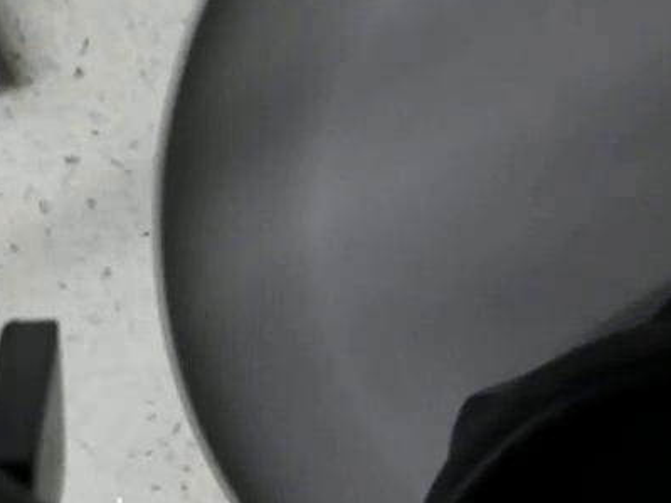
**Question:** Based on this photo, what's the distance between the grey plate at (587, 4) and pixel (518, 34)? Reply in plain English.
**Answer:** It comes to 1.5 centimetres.

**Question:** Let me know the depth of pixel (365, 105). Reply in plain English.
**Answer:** Somewhere near 26.8 centimetres.

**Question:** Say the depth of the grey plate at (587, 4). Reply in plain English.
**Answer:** I'd estimate 26.4 centimetres.

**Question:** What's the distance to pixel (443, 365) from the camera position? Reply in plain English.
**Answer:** Somewhere near 29.0 centimetres.

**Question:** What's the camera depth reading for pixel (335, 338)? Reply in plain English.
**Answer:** That's 28.6 centimetres.

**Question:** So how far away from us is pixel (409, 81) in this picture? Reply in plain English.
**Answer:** It's roughly 26.7 centimetres from the lens.

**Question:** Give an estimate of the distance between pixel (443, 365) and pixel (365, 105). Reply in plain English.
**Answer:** About 6.4 centimetres.

